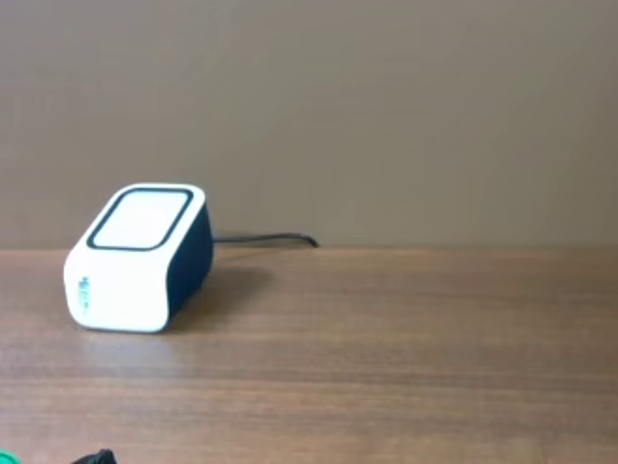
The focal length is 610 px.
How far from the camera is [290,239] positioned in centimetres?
66.0

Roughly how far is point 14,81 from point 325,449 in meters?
0.49

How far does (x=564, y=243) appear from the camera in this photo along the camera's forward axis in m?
0.60

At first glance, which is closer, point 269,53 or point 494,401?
point 494,401

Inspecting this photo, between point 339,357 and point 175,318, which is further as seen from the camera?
point 175,318

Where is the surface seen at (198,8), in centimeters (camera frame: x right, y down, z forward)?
(-9.6, -20.2, 58.6)

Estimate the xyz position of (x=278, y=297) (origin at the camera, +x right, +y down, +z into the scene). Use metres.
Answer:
(-0.024, 0.059, 0.553)

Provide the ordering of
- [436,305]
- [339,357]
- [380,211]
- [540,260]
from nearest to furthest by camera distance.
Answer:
[339,357], [436,305], [540,260], [380,211]

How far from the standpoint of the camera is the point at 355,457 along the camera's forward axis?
0.36m

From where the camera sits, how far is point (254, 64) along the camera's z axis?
59.6cm

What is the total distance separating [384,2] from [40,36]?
324mm

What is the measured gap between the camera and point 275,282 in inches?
22.92

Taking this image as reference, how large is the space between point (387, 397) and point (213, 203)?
329 mm

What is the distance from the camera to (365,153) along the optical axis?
606 millimetres

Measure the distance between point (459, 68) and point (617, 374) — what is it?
308 millimetres

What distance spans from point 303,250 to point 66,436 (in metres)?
0.30

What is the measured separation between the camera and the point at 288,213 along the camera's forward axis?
0.65 meters

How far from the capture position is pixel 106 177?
2.207 ft

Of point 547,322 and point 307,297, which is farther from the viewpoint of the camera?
point 307,297

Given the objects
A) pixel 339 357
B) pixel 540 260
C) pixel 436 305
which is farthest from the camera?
pixel 540 260

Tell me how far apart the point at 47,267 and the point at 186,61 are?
0.25m

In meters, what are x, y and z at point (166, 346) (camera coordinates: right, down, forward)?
(-0.109, 0.090, 0.499)

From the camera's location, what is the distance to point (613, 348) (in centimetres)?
42.5
